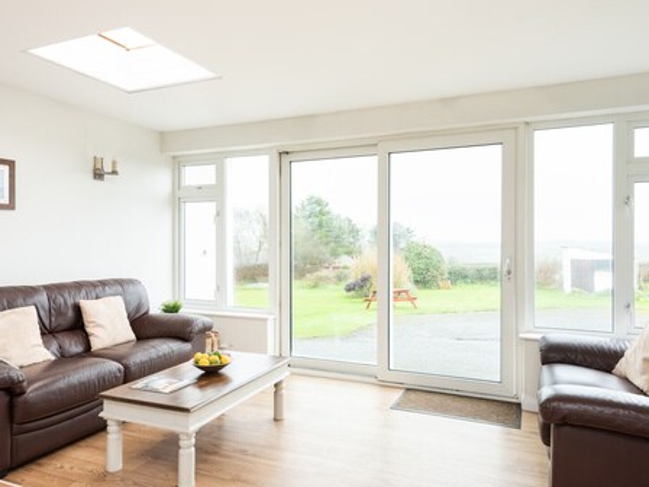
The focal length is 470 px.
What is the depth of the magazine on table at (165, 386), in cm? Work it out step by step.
Edges: (133, 385), (190, 384)
Actual size ≈ 34.0 cm
Size in pixels = √((190 - 133)² + (385 - 384)²) = 57 px
Depth = focal length × actual size / size in pixels = 470 × 34.0 / 57 = 280.4 cm
